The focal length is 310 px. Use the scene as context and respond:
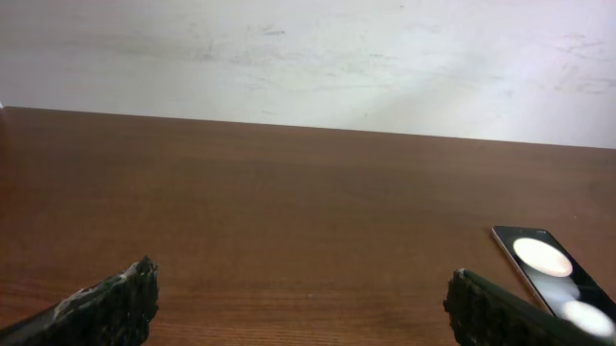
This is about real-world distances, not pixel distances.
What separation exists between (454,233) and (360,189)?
135 mm

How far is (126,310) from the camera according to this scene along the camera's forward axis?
0.263ft

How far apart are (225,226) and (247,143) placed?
0.216 metres

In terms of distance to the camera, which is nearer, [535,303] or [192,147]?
[535,303]

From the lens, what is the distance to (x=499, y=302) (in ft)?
0.245

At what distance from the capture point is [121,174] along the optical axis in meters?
0.438

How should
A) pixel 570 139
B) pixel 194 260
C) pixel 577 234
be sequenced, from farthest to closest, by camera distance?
pixel 570 139
pixel 577 234
pixel 194 260

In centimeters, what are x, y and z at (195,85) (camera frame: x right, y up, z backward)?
(-21.1, 16.6, -58.5)

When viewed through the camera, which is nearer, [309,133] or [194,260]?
[194,260]

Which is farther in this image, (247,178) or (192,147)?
(192,147)

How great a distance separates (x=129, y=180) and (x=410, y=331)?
1.288 feet

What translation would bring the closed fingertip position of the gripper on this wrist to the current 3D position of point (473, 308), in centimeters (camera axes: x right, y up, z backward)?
(4.7, -0.4, 0.9)

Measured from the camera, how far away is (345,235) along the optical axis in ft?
1.200

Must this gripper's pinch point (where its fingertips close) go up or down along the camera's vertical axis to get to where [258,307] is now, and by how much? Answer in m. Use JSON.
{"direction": "down", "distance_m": 0.085}

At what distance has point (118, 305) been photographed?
0.077 metres

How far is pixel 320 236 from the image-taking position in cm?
36.1

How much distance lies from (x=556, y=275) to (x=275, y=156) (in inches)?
15.49

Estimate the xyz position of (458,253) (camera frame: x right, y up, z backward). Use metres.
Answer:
(0.171, -0.091, -0.355)

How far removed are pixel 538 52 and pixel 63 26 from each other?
0.838 metres

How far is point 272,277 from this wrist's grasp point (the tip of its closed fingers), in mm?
224

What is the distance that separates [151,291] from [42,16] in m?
0.660

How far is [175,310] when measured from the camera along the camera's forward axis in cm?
26.7

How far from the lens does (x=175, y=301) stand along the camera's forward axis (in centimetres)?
27.5

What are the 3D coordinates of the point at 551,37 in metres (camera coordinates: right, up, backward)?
(0.430, 0.241, -0.545)

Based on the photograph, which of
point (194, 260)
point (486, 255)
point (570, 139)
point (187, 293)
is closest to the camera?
point (187, 293)

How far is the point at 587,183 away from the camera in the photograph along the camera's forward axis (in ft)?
1.707

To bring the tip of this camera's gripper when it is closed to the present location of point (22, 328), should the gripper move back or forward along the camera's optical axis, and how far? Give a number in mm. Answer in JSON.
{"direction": "back", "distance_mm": 36}
